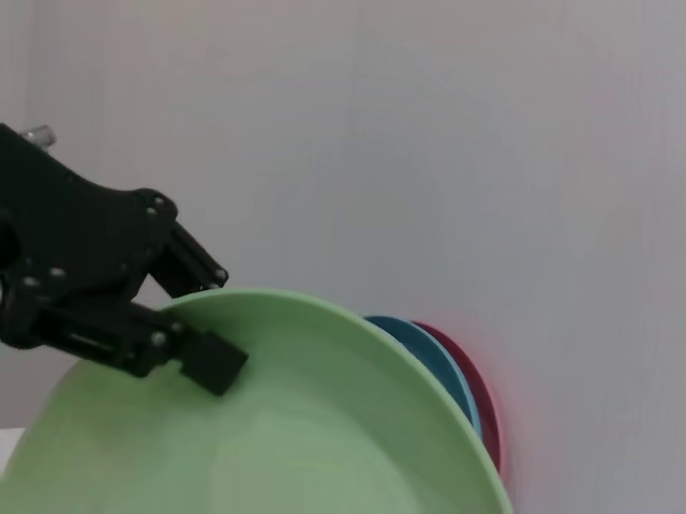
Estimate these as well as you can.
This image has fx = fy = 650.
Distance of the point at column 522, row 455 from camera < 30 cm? No
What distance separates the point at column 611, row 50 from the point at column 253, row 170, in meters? 0.379 m
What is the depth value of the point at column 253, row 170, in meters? 0.689 m
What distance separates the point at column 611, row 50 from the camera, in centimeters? 43.1 cm
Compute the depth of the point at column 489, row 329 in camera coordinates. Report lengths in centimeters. 48.4 cm
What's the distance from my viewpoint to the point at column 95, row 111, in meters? 0.934 m
